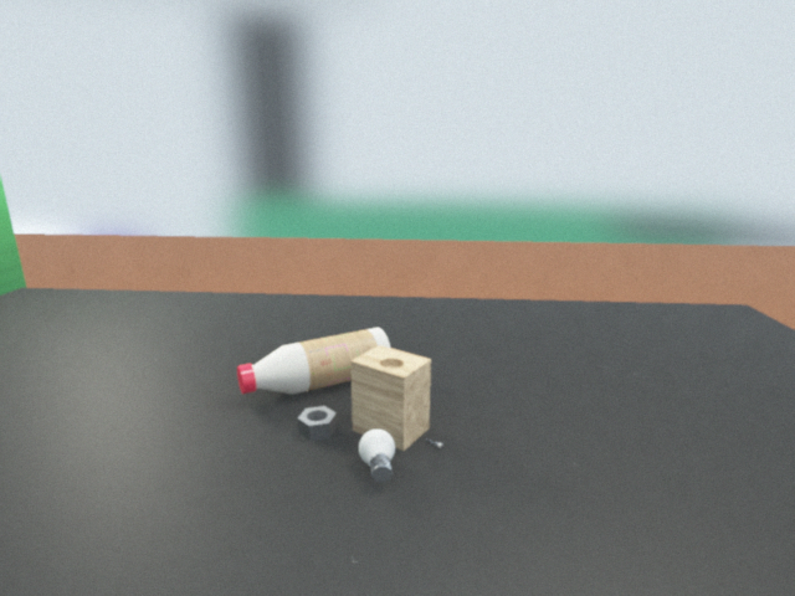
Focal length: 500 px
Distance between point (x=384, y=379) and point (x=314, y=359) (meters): 0.123
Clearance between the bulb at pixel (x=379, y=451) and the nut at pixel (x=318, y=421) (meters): 0.045
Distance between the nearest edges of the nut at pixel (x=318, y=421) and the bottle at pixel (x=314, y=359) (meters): 0.046
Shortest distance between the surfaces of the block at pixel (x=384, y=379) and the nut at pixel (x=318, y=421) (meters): 0.017
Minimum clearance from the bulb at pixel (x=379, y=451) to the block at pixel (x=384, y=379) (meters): 0.013
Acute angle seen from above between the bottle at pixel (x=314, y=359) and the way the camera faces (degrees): 61
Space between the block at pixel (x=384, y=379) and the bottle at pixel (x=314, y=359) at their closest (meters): 0.057
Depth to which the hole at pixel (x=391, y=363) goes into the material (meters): 0.008
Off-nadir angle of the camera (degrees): 72
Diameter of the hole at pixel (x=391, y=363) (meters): 0.023
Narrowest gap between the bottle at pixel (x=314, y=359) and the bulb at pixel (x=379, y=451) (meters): 0.121
